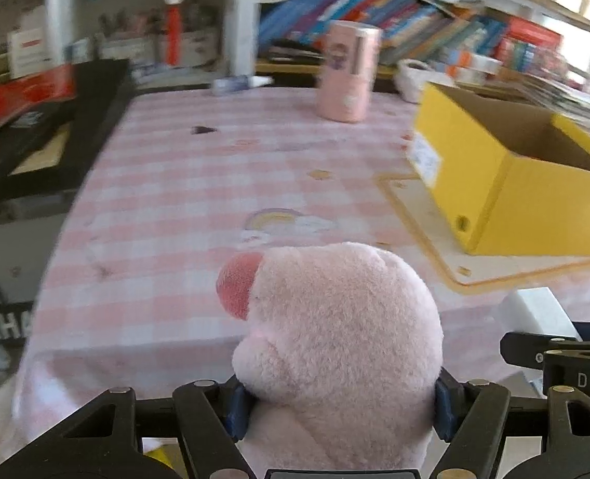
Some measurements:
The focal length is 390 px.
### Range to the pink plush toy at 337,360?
10.0 cm

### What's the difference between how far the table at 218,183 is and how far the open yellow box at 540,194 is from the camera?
11.8 cm

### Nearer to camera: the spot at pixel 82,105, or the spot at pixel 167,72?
the spot at pixel 82,105

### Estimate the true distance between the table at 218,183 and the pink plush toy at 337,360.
36.5 cm

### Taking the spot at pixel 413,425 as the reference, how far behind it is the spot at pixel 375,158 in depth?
42.1 cm

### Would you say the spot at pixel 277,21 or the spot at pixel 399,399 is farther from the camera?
the spot at pixel 277,21

